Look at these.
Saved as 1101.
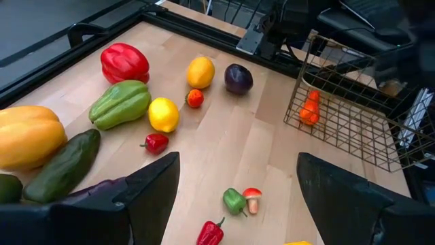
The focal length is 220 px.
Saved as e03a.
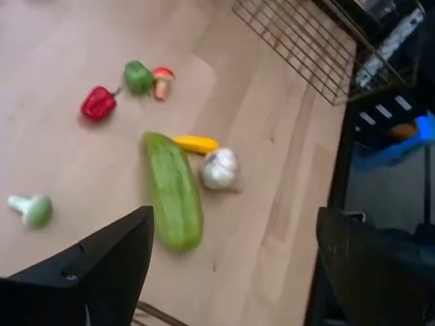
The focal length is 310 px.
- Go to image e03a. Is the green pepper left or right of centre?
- Left
